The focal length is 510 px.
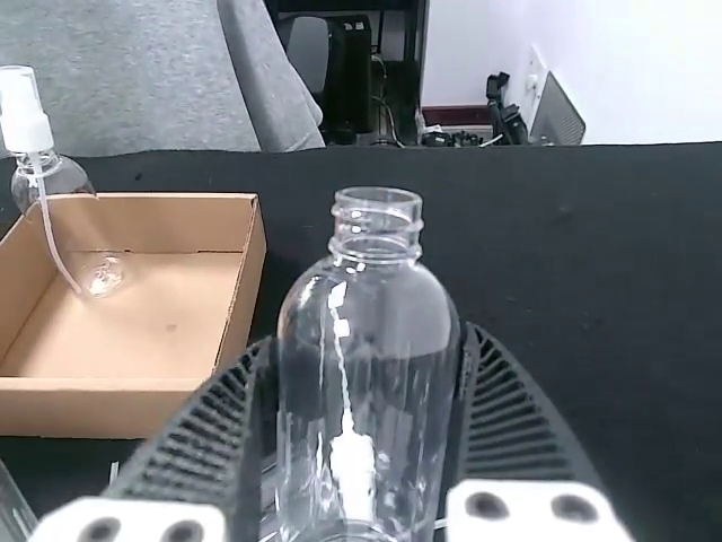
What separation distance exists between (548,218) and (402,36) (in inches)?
47.29

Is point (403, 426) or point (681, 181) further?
point (681, 181)

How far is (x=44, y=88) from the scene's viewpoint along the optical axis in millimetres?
461

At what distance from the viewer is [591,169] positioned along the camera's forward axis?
16.89 inches

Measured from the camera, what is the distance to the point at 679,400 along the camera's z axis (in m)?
0.28

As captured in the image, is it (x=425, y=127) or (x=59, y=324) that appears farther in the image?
(x=425, y=127)

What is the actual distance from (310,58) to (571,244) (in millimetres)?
536

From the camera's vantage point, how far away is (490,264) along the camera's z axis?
0.36m

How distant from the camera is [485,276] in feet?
1.15

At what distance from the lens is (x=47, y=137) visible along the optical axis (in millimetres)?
284

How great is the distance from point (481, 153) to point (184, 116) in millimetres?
273

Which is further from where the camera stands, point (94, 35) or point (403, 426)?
point (94, 35)

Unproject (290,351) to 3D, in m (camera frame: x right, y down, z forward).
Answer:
(-0.016, 0.021, 0.123)

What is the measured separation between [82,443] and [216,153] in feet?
0.91

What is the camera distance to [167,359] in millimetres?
311

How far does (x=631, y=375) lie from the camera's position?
292 mm

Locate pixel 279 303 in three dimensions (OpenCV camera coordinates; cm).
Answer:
(-5.0, 2.6, 33.7)

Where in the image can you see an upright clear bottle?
[363, 384]
